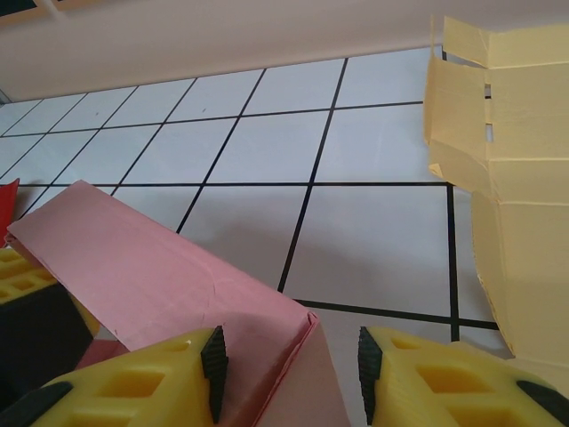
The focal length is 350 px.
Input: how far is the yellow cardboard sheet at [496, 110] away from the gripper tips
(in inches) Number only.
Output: 10.3
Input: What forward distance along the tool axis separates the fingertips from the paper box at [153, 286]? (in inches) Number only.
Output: 1.1
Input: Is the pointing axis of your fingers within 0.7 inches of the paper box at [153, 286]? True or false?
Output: False
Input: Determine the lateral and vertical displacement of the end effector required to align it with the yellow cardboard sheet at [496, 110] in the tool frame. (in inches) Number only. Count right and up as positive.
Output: [6.3, 1.0]
